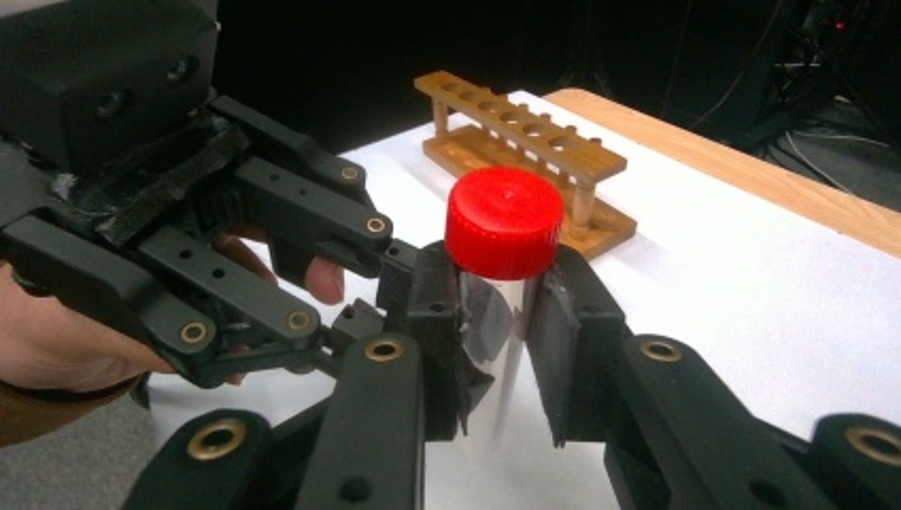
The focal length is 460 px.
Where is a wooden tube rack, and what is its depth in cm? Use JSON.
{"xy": [517, 141], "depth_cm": 36.3}
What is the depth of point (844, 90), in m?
1.657
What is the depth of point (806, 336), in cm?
29.7
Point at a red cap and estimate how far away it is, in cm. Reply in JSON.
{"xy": [504, 205], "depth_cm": 7.0}
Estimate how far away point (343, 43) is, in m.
1.027
